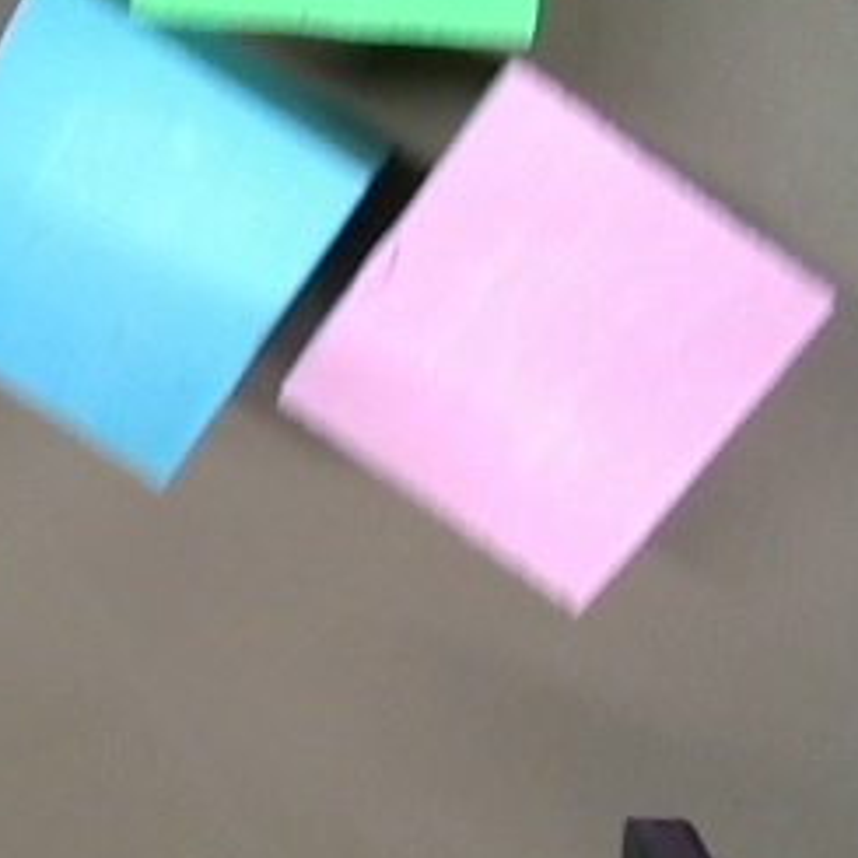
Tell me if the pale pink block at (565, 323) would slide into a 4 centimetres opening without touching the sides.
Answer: No
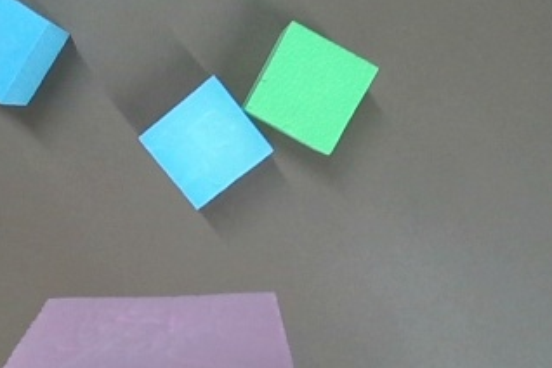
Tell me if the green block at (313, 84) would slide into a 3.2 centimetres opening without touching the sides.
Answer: No
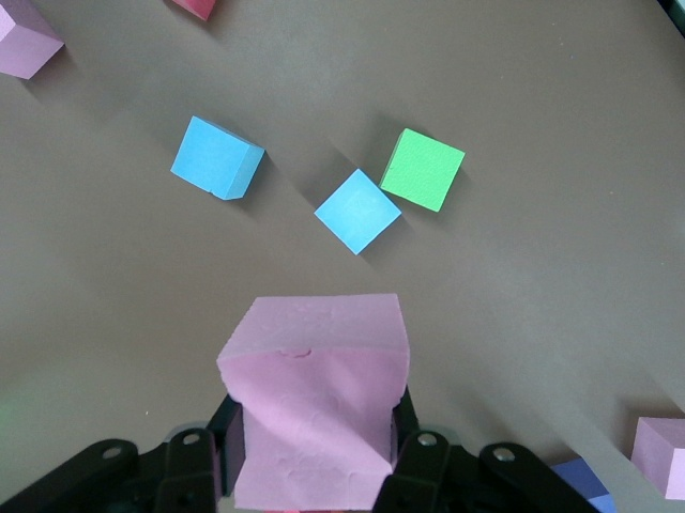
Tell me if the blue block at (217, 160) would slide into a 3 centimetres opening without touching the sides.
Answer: No
